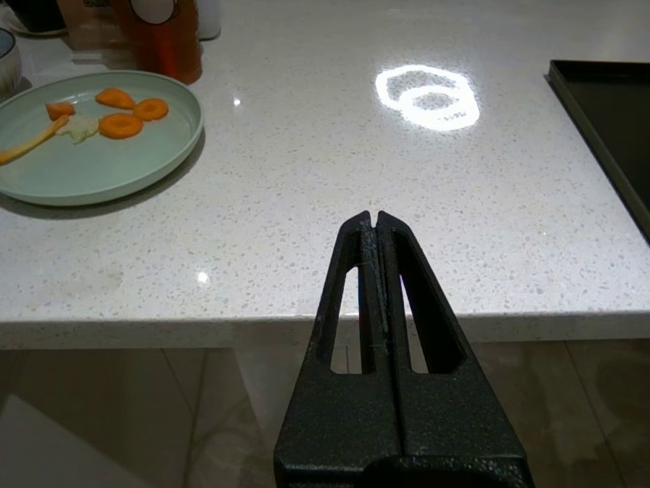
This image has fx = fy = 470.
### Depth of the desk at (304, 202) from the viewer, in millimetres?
around 412 millimetres

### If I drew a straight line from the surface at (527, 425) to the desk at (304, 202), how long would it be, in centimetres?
around 104.9 centimetres

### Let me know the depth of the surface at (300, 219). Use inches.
around 15.6 inches

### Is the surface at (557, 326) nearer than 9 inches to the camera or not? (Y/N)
N

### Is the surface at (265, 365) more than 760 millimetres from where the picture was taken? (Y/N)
Y

